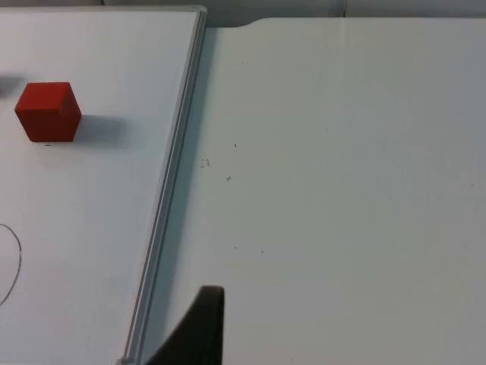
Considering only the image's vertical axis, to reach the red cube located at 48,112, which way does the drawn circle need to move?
up
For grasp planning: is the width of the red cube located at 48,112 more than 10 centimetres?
nope
